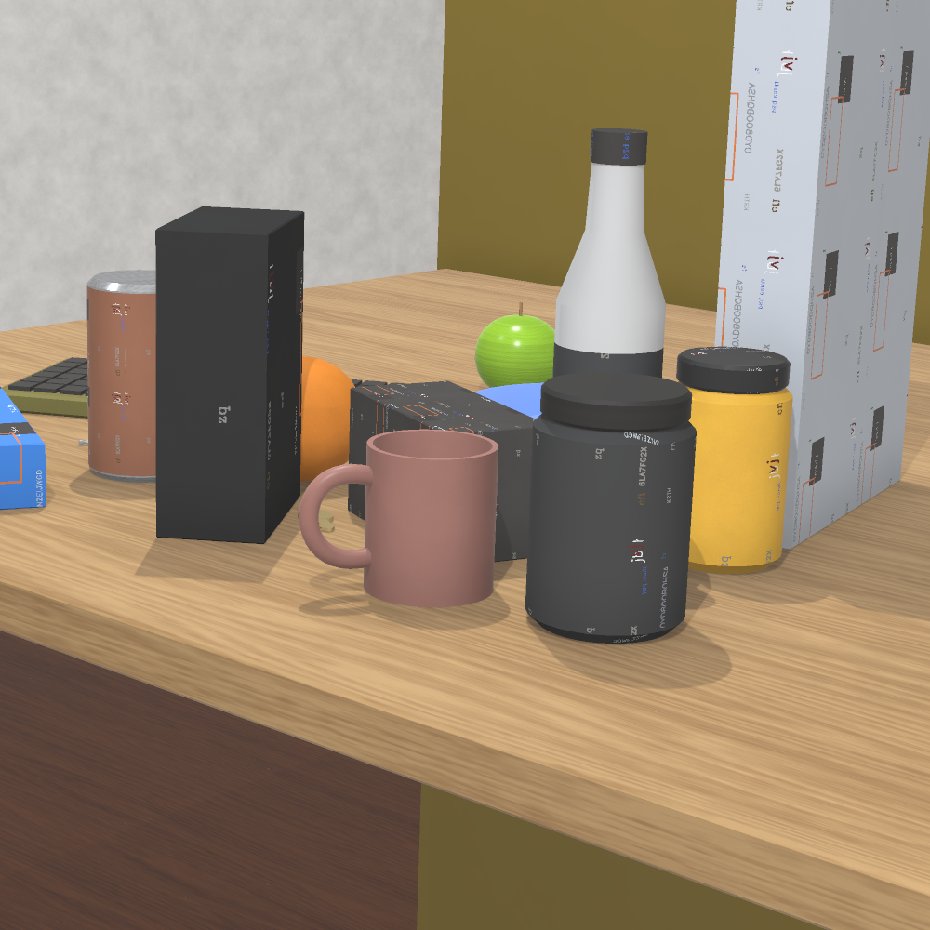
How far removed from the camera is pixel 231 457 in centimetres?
114.4

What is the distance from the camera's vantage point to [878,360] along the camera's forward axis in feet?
4.163

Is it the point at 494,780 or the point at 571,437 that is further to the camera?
the point at 571,437

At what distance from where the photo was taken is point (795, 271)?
1.144 metres

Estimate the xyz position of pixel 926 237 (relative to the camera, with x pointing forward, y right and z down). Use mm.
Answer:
(1817, 401, -198)

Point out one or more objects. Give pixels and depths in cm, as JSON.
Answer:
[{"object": "mug", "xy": [418, 517], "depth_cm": 104.3}]

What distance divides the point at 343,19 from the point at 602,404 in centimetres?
427.4

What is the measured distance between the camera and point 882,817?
32.00 inches

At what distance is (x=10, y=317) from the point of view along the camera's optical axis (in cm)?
474.5

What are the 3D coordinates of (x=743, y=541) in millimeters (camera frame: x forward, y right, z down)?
(1119, 149, 41)

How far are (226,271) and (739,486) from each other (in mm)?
297

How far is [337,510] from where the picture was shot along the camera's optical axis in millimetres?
1230

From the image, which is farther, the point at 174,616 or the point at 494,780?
the point at 174,616

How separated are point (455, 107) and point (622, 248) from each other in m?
1.050

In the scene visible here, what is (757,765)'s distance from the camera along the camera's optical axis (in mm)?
861

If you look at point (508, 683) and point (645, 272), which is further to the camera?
point (645, 272)

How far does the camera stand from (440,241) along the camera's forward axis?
2.175 metres

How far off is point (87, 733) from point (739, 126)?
2.329m
